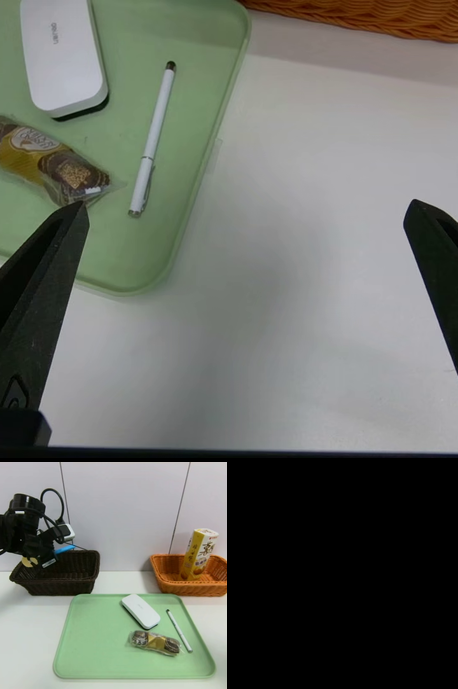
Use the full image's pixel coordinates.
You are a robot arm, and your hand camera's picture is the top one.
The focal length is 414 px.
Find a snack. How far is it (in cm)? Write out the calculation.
Position in the image: (38, 158)
Edges: (27, 181), (53, 138)
Size in pixels = √((53 - 27)² + (181 - 138)²) = 50 px
Physical size ≈ 3.8 cm
Distance from the camera = focal length · physical size / size in pixels = 414 · 3.8 / 50 = 31.5 cm
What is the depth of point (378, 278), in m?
0.28
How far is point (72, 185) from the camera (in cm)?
29.4
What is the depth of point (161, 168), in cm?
32.3
